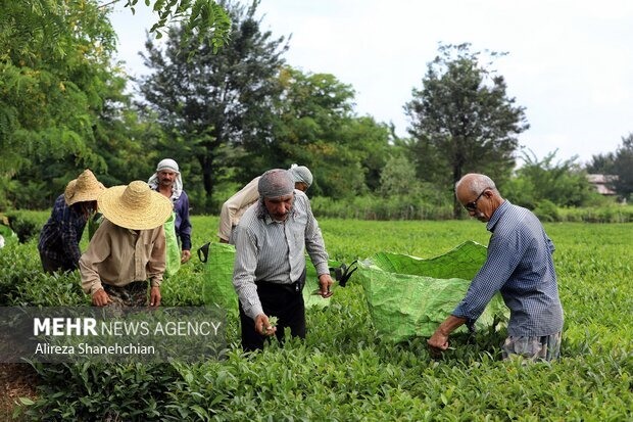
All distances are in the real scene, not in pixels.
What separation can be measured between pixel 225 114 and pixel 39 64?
1003 inches

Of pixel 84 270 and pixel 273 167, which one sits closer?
pixel 84 270

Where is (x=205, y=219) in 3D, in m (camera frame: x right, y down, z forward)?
(-3.70, 0.27, 23.89)

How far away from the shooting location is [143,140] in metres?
33.4

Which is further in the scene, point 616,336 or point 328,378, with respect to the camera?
point 616,336

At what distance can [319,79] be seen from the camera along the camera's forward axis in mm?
36000

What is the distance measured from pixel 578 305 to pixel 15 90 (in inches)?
259

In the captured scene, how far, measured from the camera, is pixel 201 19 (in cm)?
433

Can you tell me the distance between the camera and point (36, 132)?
977 centimetres

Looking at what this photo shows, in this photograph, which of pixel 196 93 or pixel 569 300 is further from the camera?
pixel 196 93

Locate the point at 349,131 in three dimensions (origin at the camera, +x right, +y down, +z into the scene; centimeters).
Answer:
(171, -411, 3694)

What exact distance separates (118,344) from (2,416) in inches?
39.5

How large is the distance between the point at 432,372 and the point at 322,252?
1232 mm

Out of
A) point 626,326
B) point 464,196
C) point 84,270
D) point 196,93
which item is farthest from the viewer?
point 196,93

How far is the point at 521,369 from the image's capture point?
11.8ft

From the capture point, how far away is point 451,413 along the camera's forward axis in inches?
127

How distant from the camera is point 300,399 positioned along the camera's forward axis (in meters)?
3.41

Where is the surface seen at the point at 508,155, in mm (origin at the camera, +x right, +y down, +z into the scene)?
(9452, -2708, 35156)

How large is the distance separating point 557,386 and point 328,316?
2.54 meters

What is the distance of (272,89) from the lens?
33.3m

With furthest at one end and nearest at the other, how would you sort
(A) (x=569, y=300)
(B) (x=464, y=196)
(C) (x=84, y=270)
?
(A) (x=569, y=300) > (C) (x=84, y=270) > (B) (x=464, y=196)

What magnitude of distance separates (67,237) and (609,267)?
772 cm

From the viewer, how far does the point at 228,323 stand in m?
5.16
